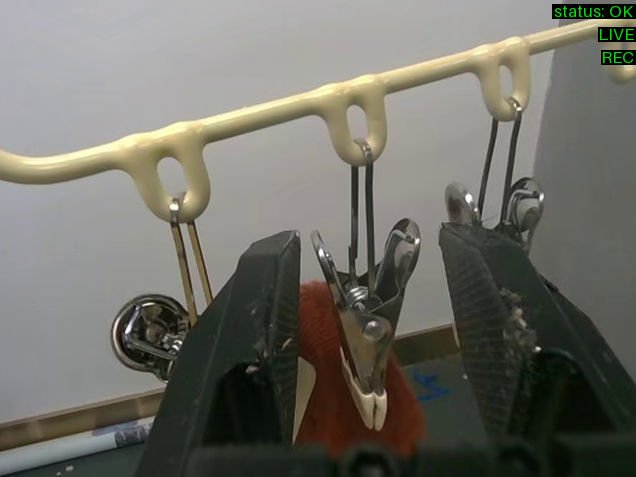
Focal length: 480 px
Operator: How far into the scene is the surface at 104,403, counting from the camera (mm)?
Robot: It's about 972 millimetres away.
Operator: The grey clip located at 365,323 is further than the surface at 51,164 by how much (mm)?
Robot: It's 35 millimetres deeper.
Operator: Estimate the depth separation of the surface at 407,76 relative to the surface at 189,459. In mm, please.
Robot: It's 59 millimetres farther away.
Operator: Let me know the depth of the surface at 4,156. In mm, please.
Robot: 88 millimetres, roughly.
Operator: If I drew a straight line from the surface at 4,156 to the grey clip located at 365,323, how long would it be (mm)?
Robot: Roughly 92 millimetres in a straight line.
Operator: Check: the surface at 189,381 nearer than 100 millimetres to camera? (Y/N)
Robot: Y
